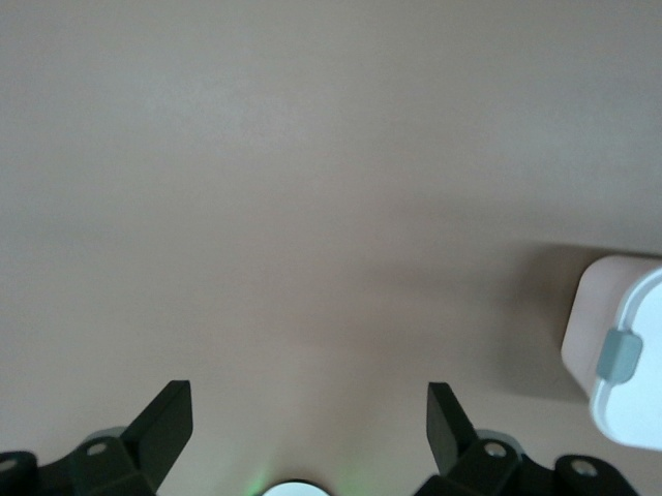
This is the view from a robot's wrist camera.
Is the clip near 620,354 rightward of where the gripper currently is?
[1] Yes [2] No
1
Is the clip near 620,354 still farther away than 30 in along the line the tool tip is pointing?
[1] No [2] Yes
1
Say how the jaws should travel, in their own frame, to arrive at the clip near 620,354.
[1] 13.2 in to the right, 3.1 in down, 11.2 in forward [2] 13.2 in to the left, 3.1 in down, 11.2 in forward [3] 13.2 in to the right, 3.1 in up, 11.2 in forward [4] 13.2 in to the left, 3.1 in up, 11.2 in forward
1
